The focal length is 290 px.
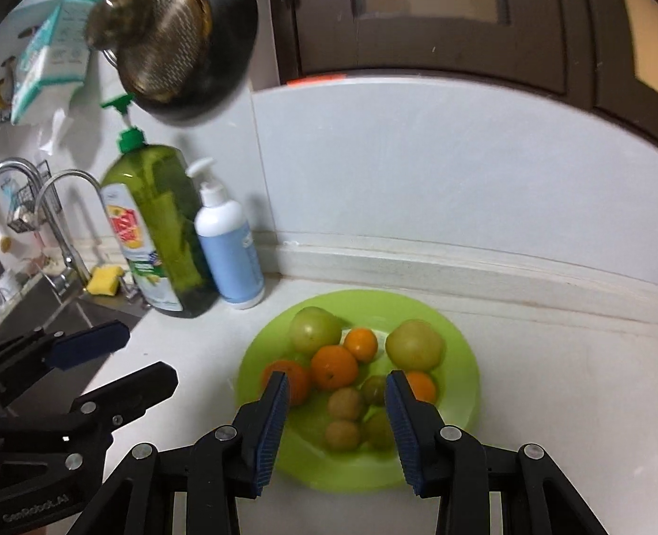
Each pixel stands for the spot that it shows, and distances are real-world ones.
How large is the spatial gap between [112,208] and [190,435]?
264 millimetres

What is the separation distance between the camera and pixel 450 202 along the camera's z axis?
29.8cm

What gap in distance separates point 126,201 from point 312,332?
0.808ft

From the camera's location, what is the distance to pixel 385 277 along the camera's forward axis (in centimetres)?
36.1

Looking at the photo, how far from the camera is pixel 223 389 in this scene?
0.858 ft

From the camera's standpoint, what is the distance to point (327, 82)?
26.3cm

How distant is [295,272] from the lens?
40.2cm

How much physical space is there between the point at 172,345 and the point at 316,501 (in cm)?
25.3

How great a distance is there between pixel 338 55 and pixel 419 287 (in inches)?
12.37

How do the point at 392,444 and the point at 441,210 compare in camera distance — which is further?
the point at 441,210

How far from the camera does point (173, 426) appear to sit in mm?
225

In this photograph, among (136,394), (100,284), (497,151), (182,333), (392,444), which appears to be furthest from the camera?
(100,284)

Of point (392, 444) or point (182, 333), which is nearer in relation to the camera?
point (392, 444)

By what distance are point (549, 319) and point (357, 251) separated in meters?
0.27

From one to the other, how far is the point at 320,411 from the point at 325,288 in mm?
180

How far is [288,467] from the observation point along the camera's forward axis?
0.18 meters

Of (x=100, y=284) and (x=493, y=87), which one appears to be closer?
(x=493, y=87)

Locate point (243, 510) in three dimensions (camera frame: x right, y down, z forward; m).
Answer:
(-0.069, 0.185, 0.160)

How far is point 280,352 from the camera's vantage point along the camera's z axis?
28.0 centimetres

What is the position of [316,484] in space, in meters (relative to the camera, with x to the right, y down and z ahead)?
(-0.010, 0.151, 0.163)

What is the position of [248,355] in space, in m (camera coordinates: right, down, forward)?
(-0.080, 0.086, 0.271)

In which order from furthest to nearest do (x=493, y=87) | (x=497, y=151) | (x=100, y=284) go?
(x=100, y=284)
(x=497, y=151)
(x=493, y=87)

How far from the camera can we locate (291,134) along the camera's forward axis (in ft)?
1.01
